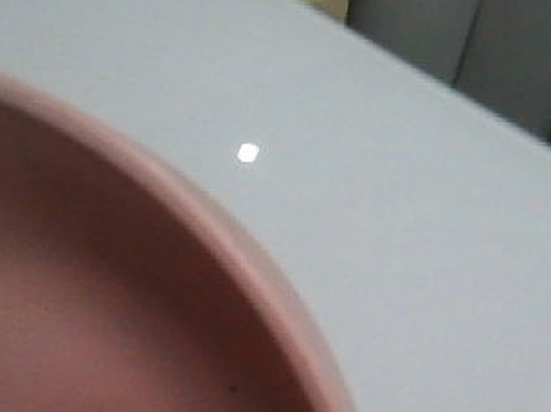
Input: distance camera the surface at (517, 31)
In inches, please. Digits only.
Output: 36.7
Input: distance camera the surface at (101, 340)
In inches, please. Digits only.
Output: 5.9
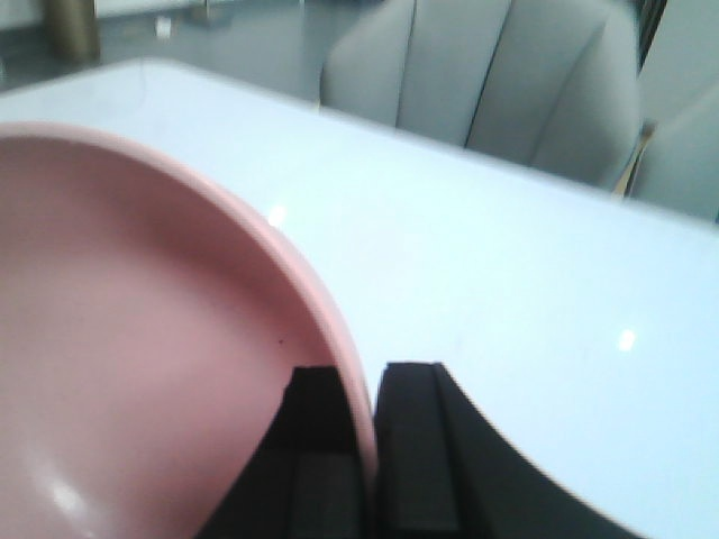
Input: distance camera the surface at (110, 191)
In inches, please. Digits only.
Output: 5.1
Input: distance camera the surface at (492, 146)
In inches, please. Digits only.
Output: 36.0
